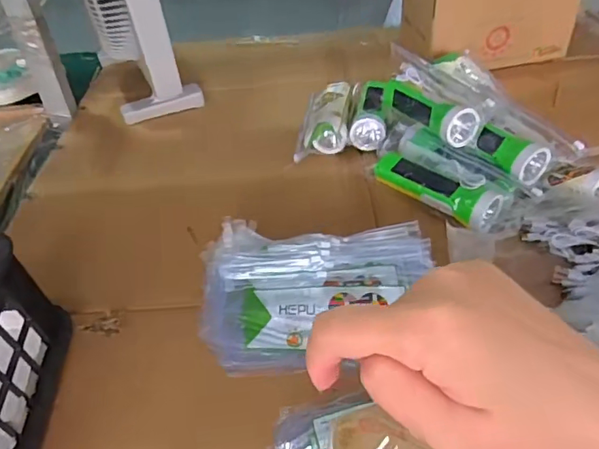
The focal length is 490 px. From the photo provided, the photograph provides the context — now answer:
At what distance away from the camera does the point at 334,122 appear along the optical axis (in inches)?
28.94

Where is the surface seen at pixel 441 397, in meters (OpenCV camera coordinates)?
(0.050, 0.061, 0.173)

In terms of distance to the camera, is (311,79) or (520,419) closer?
(520,419)

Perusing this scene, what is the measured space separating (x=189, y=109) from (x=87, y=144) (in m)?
0.188

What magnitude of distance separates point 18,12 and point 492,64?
79.8cm

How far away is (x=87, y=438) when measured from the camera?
18.70 inches

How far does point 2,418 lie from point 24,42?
2.003 ft

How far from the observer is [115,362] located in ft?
1.708

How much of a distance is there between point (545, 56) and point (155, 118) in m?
0.725

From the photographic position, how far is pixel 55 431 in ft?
1.529

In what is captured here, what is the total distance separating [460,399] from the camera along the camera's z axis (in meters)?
0.170

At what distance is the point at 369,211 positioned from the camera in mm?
663

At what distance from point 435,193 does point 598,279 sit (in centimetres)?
20.1

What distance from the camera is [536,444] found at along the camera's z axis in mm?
171

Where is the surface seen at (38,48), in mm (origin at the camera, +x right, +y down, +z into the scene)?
(-419, -283, 792)

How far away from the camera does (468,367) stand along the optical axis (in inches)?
6.61

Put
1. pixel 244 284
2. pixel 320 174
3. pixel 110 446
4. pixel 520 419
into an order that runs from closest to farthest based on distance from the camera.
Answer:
pixel 520 419 → pixel 110 446 → pixel 244 284 → pixel 320 174

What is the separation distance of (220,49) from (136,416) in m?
0.832

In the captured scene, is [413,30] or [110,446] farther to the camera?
[413,30]

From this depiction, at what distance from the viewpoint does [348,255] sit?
1.843ft

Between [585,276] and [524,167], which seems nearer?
[585,276]

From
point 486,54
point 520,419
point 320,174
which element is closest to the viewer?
point 520,419

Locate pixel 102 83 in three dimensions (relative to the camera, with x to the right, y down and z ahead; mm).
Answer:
(-395, -282, 988)
